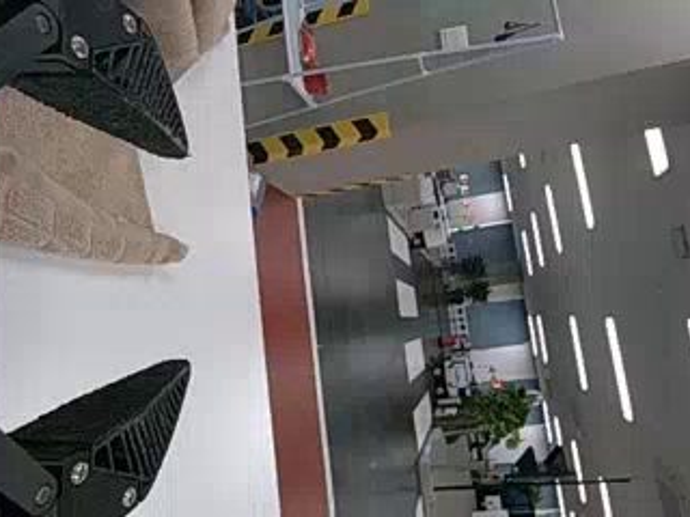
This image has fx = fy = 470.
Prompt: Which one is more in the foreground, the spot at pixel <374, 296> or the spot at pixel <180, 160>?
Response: Measured from the camera, the closer of the spot at pixel <374, 296> and the spot at pixel <180, 160> is the spot at pixel <180, 160>.

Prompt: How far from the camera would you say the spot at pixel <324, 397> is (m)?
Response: Seen from the camera, the spot at pixel <324, 397> lies at a depth of 3.21 metres.

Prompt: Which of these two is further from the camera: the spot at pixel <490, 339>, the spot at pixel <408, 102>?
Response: Between the spot at pixel <490, 339> and the spot at pixel <408, 102>, the one lying at greater depth is the spot at pixel <490, 339>.

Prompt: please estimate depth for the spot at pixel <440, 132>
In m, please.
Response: The z-distance from the camera to the spot at pixel <440, 132> is 2.30 metres.

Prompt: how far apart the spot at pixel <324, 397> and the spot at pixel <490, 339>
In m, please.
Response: Straight-line distance, the spot at pixel <324, 397> to the spot at pixel <490, 339>: 7.85 metres.

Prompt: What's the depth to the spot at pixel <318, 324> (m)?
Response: From where the picture was taken, the spot at pixel <318, 324> is about 3.31 metres away.

